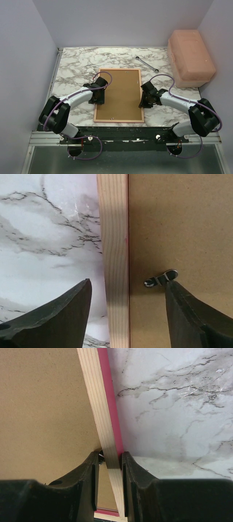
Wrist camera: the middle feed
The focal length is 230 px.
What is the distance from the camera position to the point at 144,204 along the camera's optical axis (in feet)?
0.410

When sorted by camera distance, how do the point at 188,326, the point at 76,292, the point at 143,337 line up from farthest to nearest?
the point at 143,337 > the point at 76,292 > the point at 188,326

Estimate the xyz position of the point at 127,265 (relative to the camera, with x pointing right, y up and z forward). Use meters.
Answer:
(0.007, -0.003, 0.138)

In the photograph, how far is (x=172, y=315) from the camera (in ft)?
0.395

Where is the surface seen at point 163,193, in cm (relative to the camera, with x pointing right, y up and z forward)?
(2.5, 3.7, 12.0)

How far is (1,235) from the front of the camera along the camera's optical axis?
6.21 inches

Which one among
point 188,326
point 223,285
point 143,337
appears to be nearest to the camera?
point 188,326

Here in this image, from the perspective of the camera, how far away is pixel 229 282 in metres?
0.143

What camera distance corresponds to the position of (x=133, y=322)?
17.4 cm

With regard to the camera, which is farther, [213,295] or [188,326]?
[213,295]

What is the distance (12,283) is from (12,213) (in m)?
0.059

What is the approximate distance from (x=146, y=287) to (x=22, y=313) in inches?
4.29

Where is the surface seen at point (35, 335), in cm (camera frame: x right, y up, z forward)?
(-2.6, -2.4, 7.5)

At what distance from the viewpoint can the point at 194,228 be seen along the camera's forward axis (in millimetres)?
128

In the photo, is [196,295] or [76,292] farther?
[196,295]

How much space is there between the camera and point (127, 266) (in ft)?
0.455

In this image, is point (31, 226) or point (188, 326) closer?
point (188, 326)

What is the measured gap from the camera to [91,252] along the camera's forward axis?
0.512 feet

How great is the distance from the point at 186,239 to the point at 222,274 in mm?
36

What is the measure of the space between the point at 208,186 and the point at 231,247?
0.041 metres

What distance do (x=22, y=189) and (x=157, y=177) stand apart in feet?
0.263

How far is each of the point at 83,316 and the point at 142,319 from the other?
2.13 inches

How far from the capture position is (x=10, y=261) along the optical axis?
16.8 cm
